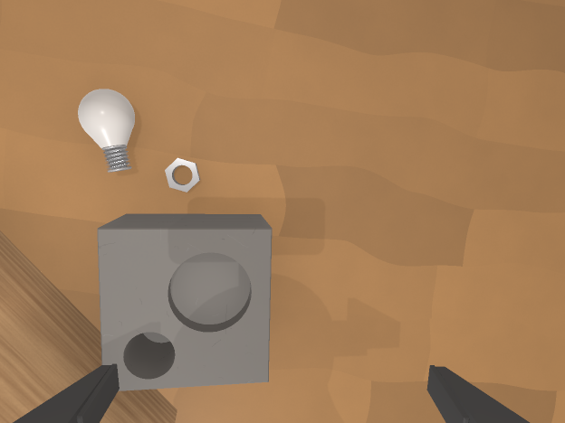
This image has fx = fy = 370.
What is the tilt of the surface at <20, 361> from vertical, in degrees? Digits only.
0
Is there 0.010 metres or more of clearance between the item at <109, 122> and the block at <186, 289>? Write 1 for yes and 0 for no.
1
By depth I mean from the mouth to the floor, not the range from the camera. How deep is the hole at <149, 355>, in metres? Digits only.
0.035
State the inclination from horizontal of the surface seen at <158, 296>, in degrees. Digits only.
0
